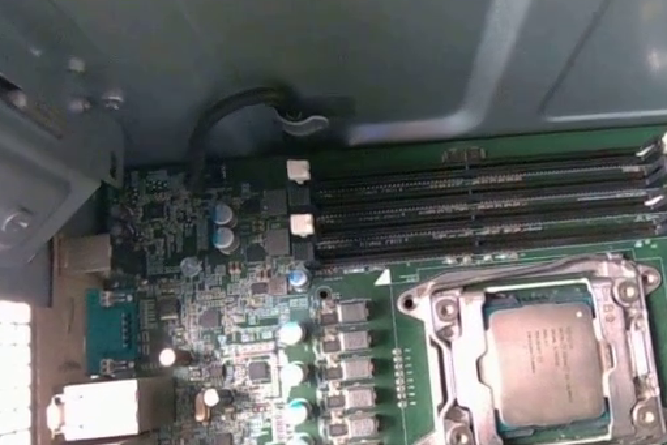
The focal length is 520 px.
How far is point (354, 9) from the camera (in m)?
0.133
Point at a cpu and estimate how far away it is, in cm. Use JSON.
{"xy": [548, 363], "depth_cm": 18.7}
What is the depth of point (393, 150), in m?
0.206
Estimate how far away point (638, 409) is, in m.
0.187
